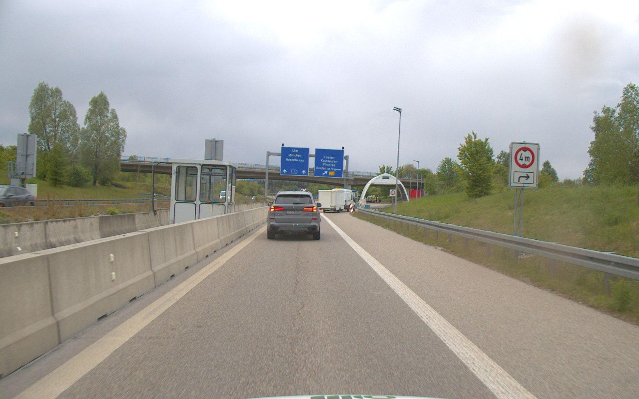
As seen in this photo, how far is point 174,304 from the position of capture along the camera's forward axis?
7.74 meters

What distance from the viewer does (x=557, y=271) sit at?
10.7 m

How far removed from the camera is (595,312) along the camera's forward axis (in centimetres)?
748

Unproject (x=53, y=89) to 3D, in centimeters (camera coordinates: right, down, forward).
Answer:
(-4043, -1514, 7993)

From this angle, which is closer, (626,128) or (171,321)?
(171,321)

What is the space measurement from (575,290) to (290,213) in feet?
36.5

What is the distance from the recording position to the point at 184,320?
6.67 meters

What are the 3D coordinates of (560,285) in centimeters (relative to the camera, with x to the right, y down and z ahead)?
(421, 152, 959)

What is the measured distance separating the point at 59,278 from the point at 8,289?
0.96 m

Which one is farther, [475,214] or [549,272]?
[475,214]

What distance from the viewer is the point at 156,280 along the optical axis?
8.98 m

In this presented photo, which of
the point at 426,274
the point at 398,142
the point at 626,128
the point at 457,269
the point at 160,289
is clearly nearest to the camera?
the point at 160,289

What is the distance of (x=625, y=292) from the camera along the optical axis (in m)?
7.59

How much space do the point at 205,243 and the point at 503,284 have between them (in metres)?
7.40

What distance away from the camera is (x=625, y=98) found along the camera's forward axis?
1591 inches

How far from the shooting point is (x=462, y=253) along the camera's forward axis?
15.5 metres

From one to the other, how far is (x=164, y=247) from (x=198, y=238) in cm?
307

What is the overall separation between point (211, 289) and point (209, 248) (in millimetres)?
5104

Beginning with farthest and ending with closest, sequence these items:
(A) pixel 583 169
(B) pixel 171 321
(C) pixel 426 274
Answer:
(A) pixel 583 169
(C) pixel 426 274
(B) pixel 171 321

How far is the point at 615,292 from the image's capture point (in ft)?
25.2

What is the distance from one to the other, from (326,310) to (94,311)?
9.68 feet

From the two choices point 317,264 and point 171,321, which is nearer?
point 171,321

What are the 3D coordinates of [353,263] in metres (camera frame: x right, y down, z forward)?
(0.70, 1.53, 12.88)
